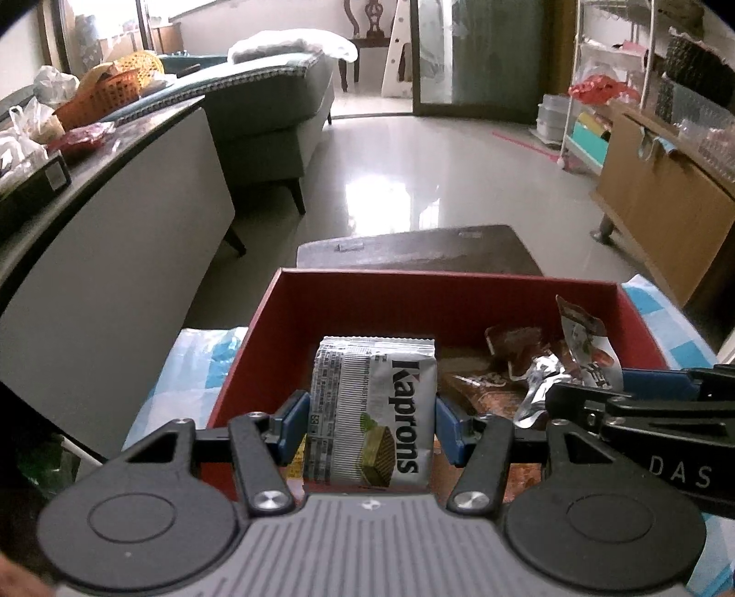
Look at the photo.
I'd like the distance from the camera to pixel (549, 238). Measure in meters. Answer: 0.772 meters
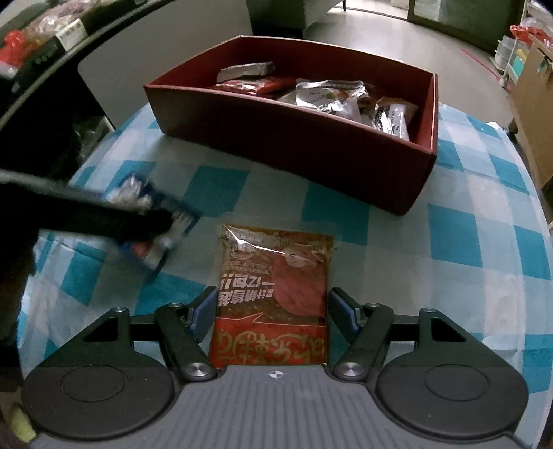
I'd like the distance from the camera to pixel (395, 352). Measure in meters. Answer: 0.137 meters
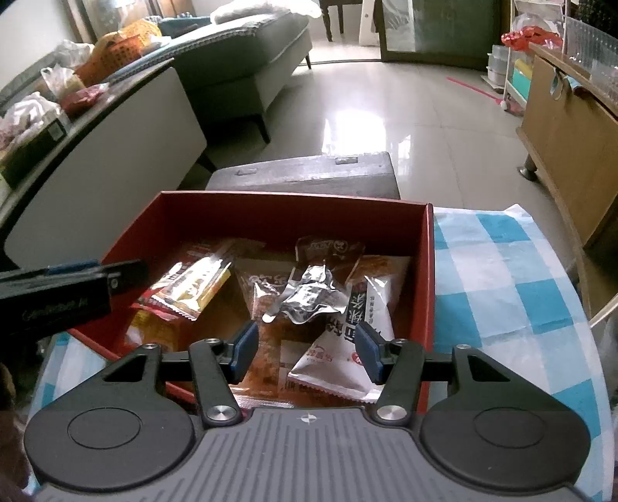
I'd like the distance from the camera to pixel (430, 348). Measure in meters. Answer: 0.134 meters
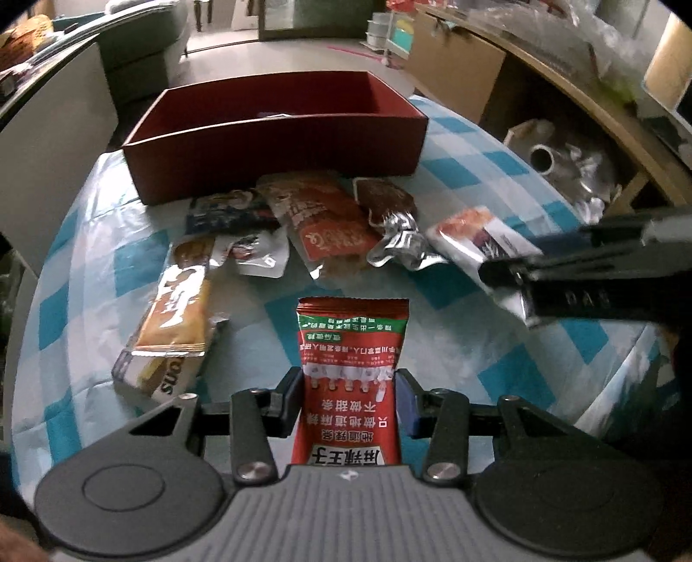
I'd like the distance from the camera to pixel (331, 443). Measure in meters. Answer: 0.135 meters
